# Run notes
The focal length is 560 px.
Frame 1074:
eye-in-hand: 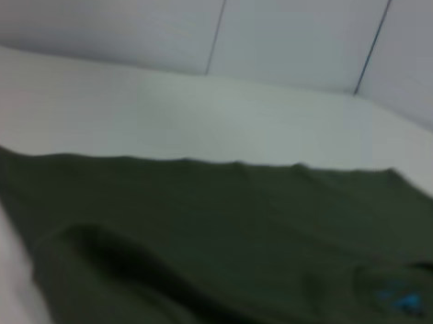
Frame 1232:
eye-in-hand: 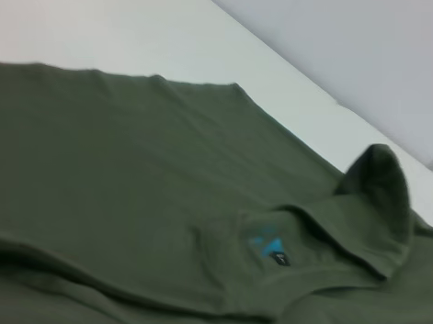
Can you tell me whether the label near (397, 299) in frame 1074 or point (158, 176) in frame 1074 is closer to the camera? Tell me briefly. That would be the label near (397, 299) in frame 1074.
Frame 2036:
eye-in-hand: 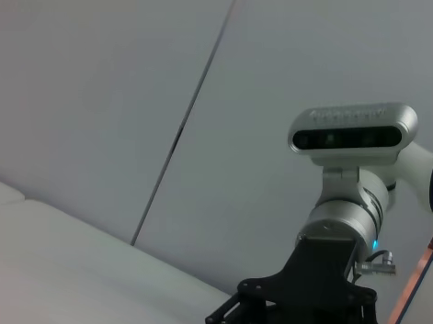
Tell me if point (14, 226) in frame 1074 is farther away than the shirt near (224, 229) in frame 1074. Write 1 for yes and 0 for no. 0
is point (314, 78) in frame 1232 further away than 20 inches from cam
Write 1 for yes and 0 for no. 1
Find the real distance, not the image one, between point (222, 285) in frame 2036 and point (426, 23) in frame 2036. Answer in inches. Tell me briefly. That's roughly 18.5 inches.
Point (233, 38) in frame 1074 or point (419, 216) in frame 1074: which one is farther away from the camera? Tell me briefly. Point (233, 38) in frame 1074, by depth.
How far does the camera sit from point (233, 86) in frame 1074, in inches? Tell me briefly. Close to 40.1 inches.
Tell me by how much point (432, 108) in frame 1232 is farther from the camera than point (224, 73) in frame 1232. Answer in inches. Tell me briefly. Around 5.2 inches, I think.
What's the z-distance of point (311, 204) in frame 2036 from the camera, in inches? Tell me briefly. Point (311, 204) in frame 2036 sits about 32.4 inches away.
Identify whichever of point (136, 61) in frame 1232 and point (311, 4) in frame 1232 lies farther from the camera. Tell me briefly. Looks like point (311, 4) in frame 1232.
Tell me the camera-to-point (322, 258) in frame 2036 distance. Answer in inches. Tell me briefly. 16.4 inches from the camera.
